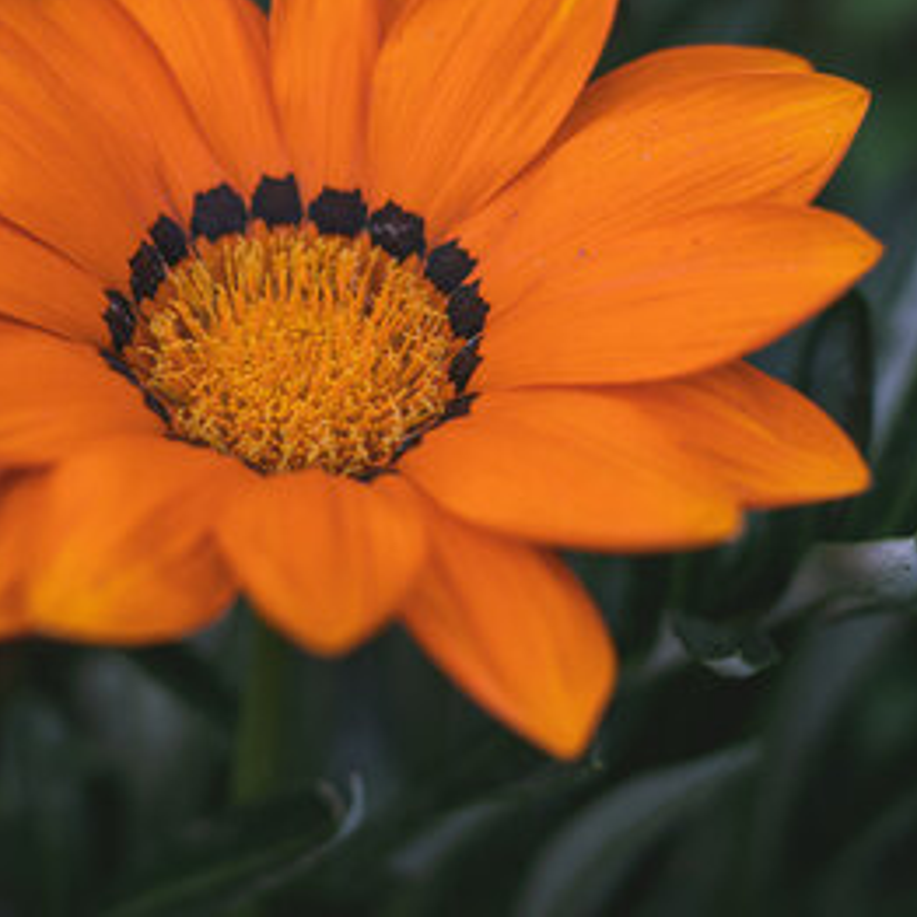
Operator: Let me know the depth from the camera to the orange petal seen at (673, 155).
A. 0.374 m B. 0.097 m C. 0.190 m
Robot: C. 0.190 m
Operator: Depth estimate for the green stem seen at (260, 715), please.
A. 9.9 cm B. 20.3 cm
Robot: B. 20.3 cm
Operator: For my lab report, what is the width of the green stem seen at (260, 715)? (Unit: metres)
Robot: 0.003 m
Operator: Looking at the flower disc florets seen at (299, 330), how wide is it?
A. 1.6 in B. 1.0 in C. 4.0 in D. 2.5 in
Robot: B. 1.0 in
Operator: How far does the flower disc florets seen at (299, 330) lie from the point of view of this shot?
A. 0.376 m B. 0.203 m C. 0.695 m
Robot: B. 0.203 m
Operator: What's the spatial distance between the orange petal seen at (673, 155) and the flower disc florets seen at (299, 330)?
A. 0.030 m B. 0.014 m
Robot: A. 0.030 m
